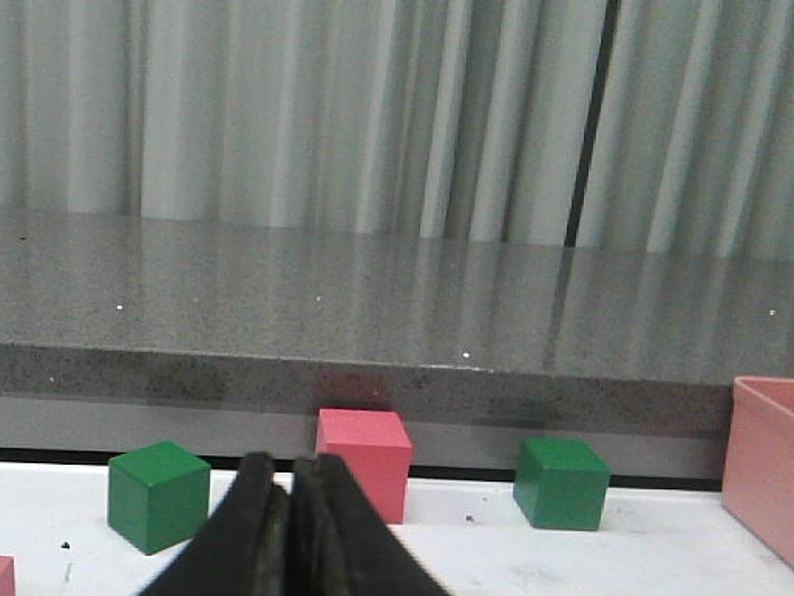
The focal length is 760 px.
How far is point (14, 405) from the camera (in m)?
0.572
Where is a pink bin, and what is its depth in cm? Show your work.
Position in the image: (757, 487)
Opposite edges: (758, 377), (758, 535)
Size in pixels = 535 − 377 = 158 px
Actual size ≈ 11.9 cm
Distance = focal length × actual size ÷ size in pixels = 760 × 11.9 ÷ 158 = 57.2 cm
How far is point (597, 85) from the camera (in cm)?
115.2
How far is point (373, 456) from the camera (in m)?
0.513
